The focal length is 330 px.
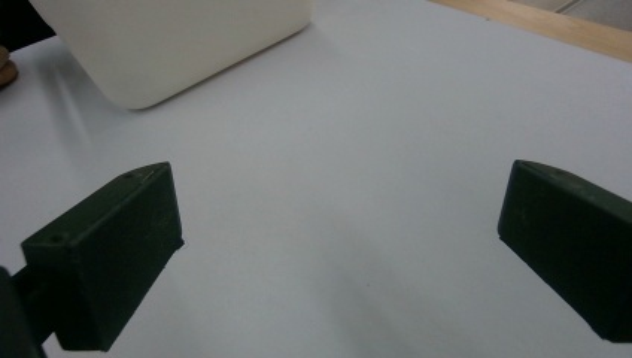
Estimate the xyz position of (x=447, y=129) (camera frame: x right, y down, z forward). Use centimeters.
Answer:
(10.5, -3.9, 25.7)

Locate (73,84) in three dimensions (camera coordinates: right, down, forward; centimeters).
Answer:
(-27.3, -10.6, 36.3)

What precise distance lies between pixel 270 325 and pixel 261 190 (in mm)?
95

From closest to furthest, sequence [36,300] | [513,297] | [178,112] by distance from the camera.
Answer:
[36,300], [513,297], [178,112]

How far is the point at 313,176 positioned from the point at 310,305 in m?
0.093

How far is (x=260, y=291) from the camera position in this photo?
0.188 metres

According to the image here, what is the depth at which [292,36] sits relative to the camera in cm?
38.1

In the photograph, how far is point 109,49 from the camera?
0.850 feet

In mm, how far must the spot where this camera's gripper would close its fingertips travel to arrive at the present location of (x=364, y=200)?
112

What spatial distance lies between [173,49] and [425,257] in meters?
0.269

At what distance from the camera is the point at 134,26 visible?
0.257 meters

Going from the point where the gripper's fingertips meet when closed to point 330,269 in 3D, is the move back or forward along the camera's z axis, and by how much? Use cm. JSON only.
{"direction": "forward", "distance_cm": 8.0}

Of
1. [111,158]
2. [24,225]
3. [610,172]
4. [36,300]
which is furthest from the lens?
[111,158]

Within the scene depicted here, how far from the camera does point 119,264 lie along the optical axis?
0.216 feet

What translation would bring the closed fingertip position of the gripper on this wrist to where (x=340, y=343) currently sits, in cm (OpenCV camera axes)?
(0.4, 7.8, 5.3)

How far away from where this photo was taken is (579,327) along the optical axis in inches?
6.24

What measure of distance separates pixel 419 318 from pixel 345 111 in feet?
0.582

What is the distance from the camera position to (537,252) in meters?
0.079

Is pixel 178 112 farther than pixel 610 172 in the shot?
Yes

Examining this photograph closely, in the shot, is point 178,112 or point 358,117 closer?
point 358,117

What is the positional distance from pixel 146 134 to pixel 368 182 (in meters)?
0.204

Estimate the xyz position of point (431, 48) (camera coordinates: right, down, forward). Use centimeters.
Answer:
(12.1, -13.5, 33.5)

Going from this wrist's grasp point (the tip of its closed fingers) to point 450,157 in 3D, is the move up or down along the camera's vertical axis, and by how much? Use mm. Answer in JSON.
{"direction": "up", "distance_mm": 22}

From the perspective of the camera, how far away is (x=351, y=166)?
24.2cm

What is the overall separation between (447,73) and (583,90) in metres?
0.109

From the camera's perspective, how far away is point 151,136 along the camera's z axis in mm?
289

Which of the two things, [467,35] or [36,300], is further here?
[467,35]
